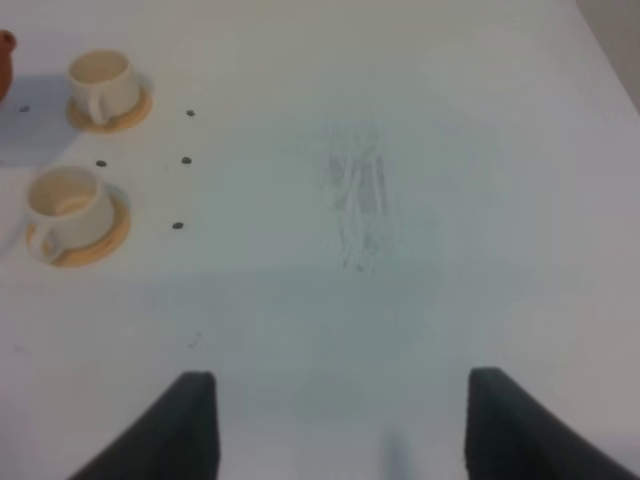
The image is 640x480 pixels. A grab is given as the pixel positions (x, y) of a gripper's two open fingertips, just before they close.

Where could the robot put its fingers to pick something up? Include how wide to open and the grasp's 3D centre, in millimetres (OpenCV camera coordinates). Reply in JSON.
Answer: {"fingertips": [[69, 110], [139, 79]], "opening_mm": 68, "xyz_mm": [-188, -132, 537]}

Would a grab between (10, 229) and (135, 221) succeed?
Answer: Yes

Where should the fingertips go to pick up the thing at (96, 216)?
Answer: [[22, 241], [127, 201]]

